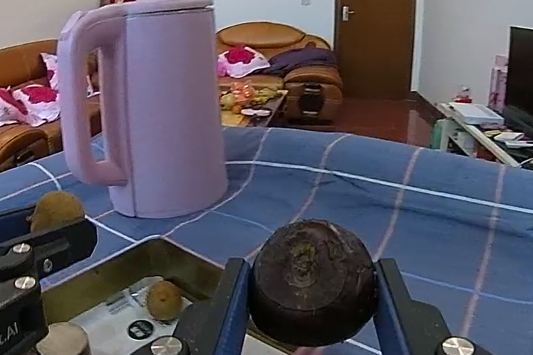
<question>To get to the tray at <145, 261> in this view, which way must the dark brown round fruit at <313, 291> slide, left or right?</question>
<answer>left</answer>
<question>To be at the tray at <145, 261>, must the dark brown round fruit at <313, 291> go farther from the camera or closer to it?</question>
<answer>farther</answer>
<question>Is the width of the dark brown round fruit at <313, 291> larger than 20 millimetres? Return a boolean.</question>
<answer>true</answer>
